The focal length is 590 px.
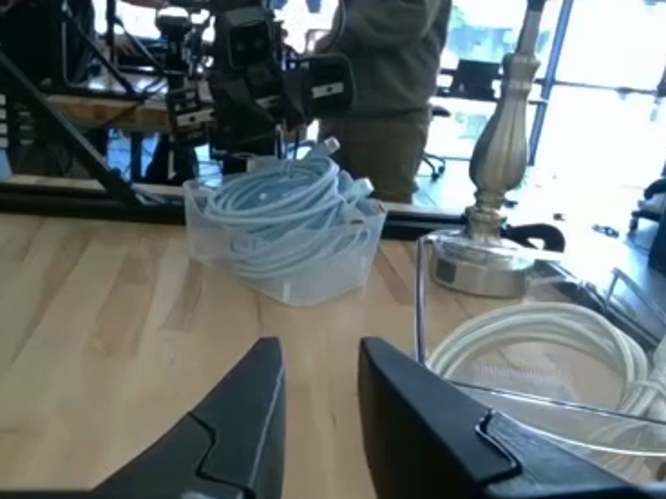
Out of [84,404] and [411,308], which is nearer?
[84,404]

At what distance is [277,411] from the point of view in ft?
0.259

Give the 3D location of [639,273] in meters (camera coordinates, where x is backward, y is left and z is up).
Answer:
(-3.574, -1.769, -0.146)

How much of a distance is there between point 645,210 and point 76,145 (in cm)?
416.8

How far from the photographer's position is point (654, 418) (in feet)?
0.999

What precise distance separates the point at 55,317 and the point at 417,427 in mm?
473

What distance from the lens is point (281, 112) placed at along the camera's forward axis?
56.7 cm

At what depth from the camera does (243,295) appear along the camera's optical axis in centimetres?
57.3

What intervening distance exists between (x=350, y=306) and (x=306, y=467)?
241 mm

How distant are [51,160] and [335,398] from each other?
0.671 m

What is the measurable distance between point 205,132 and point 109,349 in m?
0.233

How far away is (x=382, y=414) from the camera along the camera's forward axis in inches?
3.52

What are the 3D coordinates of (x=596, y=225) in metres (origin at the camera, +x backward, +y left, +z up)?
(-4.215, -1.793, 0.163)

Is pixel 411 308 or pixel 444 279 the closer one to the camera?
pixel 411 308

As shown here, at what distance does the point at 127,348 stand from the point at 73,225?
0.309 metres

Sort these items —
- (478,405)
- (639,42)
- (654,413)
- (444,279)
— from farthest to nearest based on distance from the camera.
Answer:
(639,42) → (444,279) → (654,413) → (478,405)

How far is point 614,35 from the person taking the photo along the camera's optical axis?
4.357m

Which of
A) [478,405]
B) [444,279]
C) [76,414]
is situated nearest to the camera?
[478,405]

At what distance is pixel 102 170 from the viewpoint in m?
0.713

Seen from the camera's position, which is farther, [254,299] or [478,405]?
[254,299]

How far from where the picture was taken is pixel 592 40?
14.394 feet

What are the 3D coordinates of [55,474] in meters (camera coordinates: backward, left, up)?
(-0.313, 0.157, -0.127)

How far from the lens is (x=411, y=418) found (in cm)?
7.8
